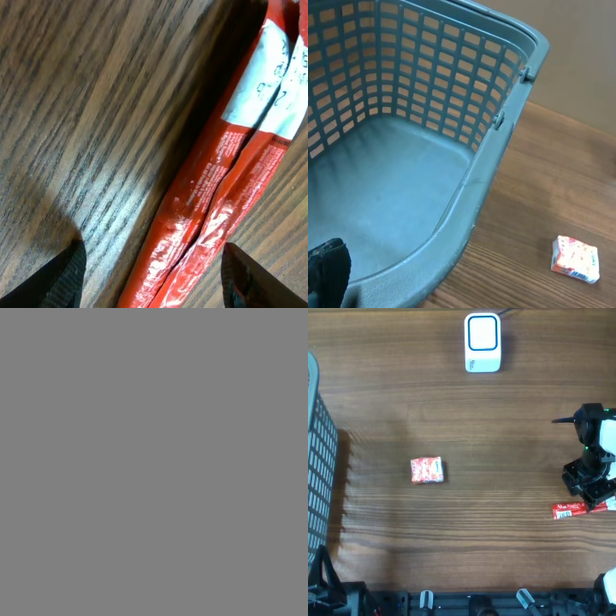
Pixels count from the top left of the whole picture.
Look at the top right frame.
In the left-right direction, the basket near (390, 154) is displaced from the claw by 18.5 centimeters to the left.
The basket near (390, 154) lies ahead of the gripper tips, along the gripper axis, by 37.7 centimeters.
